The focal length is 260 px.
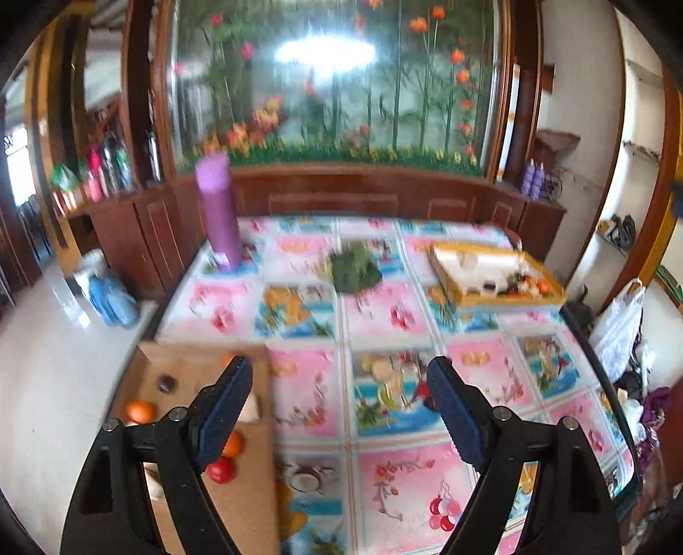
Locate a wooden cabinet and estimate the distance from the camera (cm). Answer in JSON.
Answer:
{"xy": [342, 192], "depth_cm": 126.5}

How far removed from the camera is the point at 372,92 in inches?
40.31

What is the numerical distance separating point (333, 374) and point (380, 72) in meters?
1.330

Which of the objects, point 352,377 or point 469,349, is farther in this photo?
point 469,349

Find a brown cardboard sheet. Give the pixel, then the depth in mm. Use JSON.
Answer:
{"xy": [248, 504], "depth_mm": 188}

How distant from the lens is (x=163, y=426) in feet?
0.192

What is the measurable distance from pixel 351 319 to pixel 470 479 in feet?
0.949

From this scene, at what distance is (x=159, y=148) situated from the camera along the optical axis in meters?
1.037

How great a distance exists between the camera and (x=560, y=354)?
13.48 inches

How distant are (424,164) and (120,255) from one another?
1838mm

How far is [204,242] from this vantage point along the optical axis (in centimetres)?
56.2

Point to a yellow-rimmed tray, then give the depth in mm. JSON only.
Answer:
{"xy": [495, 299], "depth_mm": 387}

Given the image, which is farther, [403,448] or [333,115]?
[333,115]

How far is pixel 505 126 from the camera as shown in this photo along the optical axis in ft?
3.380

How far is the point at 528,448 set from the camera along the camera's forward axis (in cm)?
5.2

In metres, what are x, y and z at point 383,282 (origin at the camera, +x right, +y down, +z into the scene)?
(0.081, -0.009, 0.481)

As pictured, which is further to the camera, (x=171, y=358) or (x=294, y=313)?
(x=294, y=313)

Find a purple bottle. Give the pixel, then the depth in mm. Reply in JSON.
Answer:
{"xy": [218, 209], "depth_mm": 411}

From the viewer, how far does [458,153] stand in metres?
1.220

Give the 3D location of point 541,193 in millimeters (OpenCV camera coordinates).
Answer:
(1251, -584, 1194)

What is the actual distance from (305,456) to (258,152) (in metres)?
1.309

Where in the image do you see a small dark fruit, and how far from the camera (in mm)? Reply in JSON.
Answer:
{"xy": [165, 383], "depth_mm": 269}

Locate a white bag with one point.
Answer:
(619, 329)
